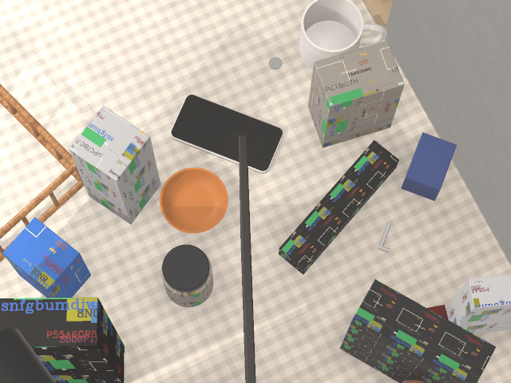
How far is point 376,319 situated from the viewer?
4.756 feet

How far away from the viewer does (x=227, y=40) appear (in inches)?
70.05

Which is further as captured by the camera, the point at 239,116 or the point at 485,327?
the point at 239,116

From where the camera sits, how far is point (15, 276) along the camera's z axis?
1.676 metres

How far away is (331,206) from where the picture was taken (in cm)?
167.0

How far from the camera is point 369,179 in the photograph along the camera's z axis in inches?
66.19

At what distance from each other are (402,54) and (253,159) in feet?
3.456

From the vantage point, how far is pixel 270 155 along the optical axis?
1721 mm

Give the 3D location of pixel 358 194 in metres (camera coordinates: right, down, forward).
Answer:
(0.140, 0.004, 1.675)

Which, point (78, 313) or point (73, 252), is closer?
point (78, 313)

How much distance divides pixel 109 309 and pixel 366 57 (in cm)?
48.0

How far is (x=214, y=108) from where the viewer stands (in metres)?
1.740

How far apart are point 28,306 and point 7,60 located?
534mm

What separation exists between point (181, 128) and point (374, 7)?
1.206m

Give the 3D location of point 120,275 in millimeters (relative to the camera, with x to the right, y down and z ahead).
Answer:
(-182, 114, 1678)

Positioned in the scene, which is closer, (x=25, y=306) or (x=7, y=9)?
(x=25, y=306)

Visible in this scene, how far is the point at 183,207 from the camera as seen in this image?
1.702m
